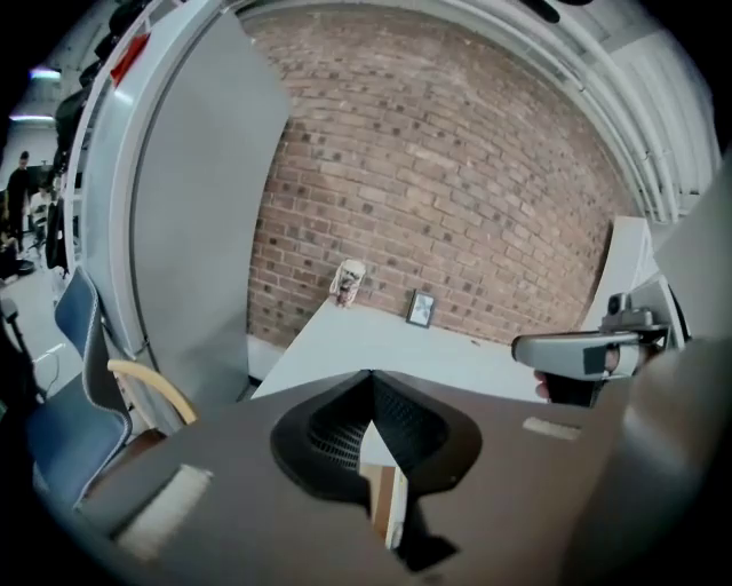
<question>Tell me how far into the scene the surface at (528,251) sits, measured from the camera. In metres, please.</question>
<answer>0.679 metres from the camera.</answer>
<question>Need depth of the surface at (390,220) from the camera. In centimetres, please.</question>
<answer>Around 67.0 centimetres.</answer>
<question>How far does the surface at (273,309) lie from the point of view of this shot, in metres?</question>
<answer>Its depth is about 0.804 metres.</answer>
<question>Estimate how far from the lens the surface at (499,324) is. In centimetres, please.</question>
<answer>Somewhere near 80.1 centimetres.</answer>
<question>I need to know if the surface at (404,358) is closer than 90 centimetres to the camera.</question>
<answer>Yes.</answer>
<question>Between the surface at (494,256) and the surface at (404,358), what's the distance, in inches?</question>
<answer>That's roughly 24.9 inches.</answer>
